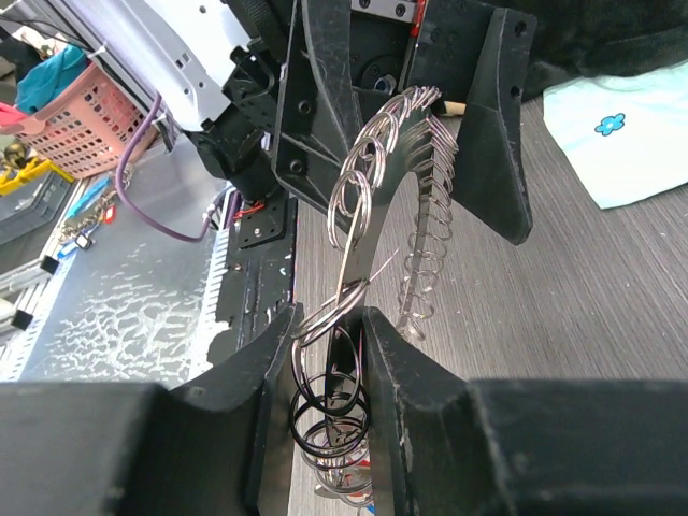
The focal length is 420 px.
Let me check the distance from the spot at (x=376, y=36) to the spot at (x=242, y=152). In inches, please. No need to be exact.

Roughly 13 inches.

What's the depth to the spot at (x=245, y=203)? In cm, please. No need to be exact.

Roughly 60 centimetres.

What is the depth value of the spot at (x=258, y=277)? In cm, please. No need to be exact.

Roughly 52 centimetres.

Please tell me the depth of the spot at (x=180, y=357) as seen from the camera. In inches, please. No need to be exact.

Roughly 19 inches.

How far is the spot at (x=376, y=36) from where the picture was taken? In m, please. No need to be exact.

Roughly 0.21 metres.

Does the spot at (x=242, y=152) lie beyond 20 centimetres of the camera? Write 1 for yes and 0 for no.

1

